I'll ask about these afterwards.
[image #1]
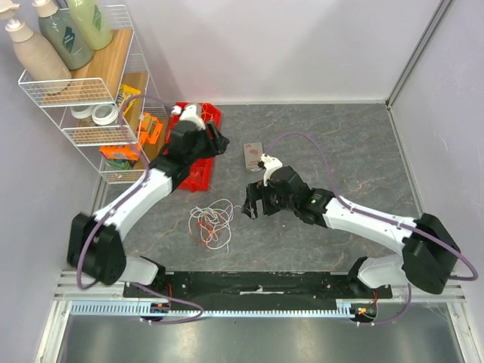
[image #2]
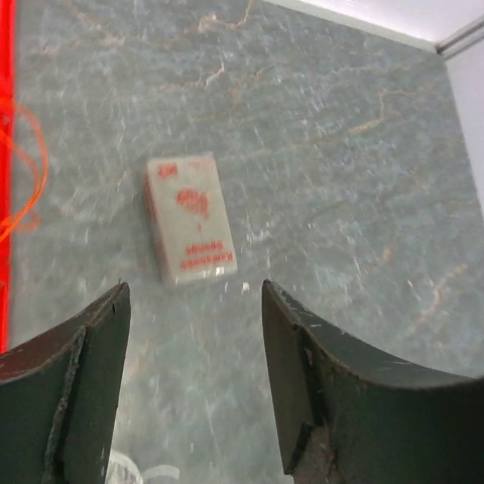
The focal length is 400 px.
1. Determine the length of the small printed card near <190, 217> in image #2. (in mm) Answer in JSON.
{"answer_mm": 111}
